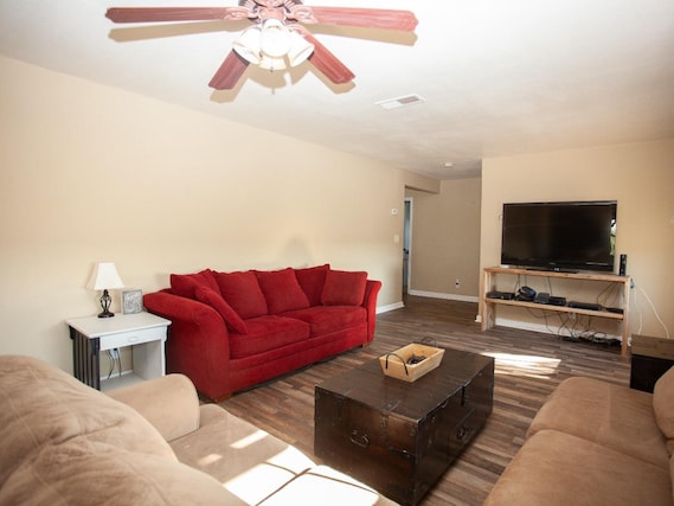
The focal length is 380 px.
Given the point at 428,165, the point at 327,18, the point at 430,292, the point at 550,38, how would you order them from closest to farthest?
the point at 327,18 → the point at 550,38 → the point at 428,165 → the point at 430,292

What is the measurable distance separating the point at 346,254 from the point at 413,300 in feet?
8.26

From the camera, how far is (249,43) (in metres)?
1.69

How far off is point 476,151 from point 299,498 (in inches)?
192

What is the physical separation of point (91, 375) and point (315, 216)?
303cm

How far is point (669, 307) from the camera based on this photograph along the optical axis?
424 cm

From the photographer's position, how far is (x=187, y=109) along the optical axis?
11.9 ft

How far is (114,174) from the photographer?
319 cm

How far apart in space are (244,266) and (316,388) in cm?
242

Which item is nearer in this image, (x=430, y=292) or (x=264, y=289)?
(x=264, y=289)

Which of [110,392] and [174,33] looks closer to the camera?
[110,392]

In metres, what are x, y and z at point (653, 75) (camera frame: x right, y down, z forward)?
(2.22, -1.25, 2.55)

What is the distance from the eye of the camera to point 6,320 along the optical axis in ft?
8.99

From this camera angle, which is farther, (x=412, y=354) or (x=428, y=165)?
(x=428, y=165)

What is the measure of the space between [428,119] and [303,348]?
2542mm

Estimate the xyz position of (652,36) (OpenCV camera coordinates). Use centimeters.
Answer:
(178, -123, 206)

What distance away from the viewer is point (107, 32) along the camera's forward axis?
7.48 feet

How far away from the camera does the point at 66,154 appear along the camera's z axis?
2947mm

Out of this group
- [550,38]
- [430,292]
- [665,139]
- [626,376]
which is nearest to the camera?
[550,38]

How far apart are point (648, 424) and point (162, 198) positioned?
12.3 ft

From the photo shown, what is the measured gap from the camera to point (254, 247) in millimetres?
4315

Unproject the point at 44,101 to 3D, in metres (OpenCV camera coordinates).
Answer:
(-2.13, -1.11, 2.84)

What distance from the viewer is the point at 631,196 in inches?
174
